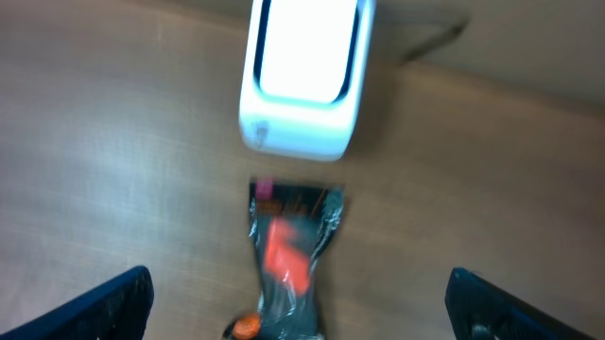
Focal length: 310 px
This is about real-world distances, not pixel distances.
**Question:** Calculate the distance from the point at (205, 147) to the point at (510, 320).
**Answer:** Estimated: 10.5 inches.

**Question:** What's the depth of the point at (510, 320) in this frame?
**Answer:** It's about 2.6 inches away.

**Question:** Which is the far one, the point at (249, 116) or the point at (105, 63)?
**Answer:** The point at (105, 63).

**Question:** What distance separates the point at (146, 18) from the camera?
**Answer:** About 12.8 inches.

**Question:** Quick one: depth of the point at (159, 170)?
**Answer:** About 11.2 inches from the camera.

